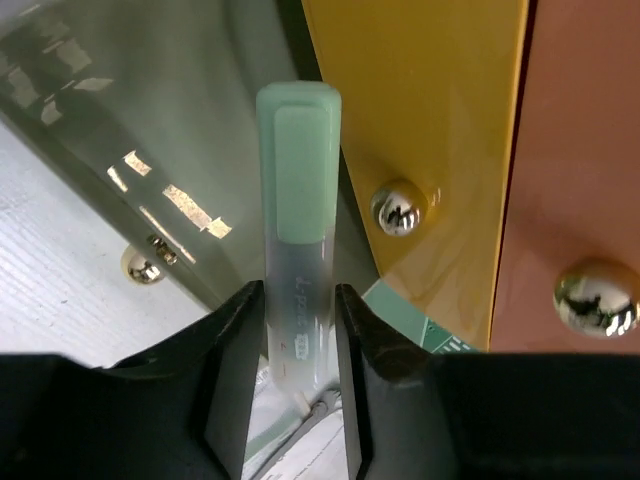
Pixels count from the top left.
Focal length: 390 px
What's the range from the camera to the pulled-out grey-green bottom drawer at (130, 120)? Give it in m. It's 0.197 metres away.
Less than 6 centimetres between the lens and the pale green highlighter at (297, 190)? no
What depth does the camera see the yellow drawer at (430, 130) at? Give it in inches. About 5.0 inches from the camera.
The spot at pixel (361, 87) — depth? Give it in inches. I'd say 5.4 inches.
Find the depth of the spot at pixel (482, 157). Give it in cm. It's roughly 11.8 centimetres from the lens.
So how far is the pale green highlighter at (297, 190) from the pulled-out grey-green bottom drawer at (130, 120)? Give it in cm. Somewhere around 12.9 centimetres.
